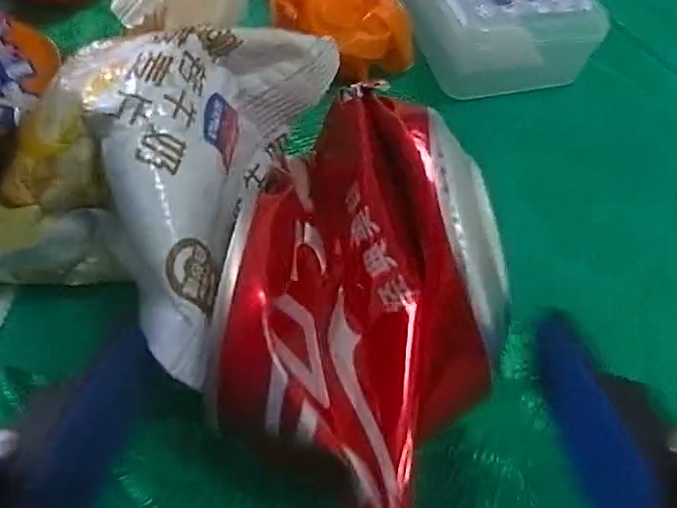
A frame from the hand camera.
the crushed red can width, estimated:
5.1 cm
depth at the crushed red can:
10.6 cm
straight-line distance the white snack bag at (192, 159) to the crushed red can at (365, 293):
4.2 cm
